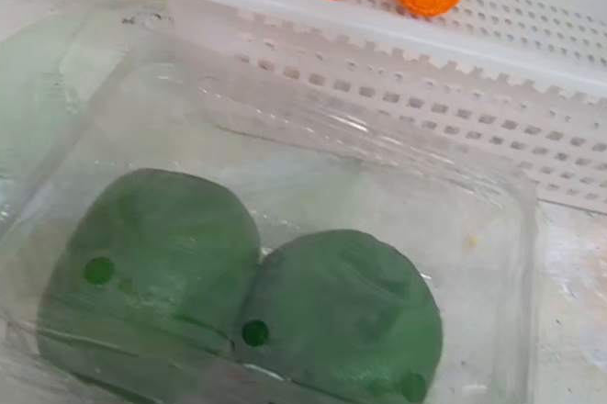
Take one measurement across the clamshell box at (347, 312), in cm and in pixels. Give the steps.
Real size ≈ 22.5 cm
Edge pixels: (15, 190), (530, 380)
Apparent size = sqrt((530 - 15)^2 + (380 - 190)^2) = 549 px
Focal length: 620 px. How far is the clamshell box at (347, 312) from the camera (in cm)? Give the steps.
Depth = focal length * real size / apparent size = 620 * 22.5 / 549 = 25.4 cm
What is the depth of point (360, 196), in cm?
29.4
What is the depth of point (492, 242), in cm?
29.4
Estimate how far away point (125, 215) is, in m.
0.194
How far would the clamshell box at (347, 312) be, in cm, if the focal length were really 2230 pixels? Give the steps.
Depth = focal length * real size / apparent size = 2230 * 22.5 / 549 = 91.4 cm
